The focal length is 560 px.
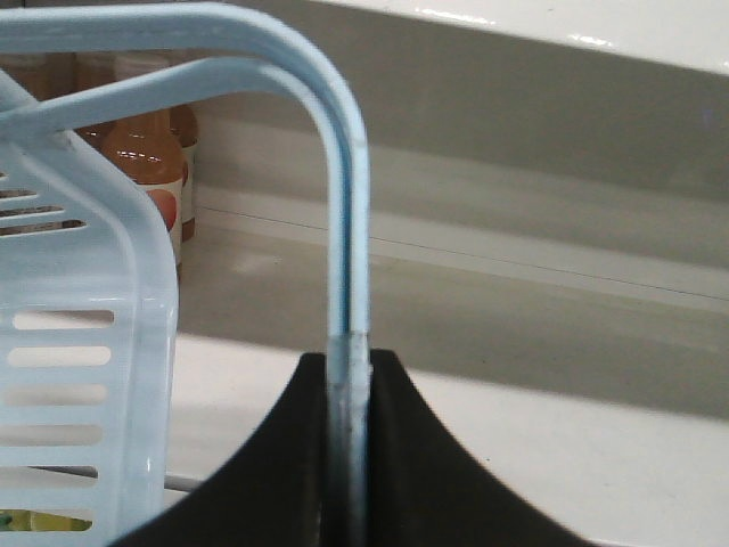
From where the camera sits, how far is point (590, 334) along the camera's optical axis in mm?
555

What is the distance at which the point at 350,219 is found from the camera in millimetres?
111

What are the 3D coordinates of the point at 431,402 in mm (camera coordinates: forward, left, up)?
(431, -60, -117)

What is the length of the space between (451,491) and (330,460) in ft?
0.082

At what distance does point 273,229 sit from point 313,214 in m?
0.047

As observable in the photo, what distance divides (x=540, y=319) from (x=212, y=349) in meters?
0.322

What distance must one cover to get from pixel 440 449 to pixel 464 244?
543 millimetres

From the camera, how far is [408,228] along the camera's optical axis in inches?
23.41

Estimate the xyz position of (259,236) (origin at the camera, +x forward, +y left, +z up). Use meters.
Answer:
(0.604, 0.100, 0.014)

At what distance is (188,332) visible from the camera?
1.477 feet

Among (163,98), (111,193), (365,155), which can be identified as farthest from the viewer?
(111,193)

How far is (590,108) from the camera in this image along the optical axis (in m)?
0.515

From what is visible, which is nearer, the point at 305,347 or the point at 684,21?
the point at 684,21

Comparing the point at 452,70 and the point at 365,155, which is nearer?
the point at 365,155

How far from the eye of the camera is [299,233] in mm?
606

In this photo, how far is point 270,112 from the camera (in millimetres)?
539

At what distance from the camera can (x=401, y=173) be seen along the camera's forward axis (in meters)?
0.564

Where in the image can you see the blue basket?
[92, 343]
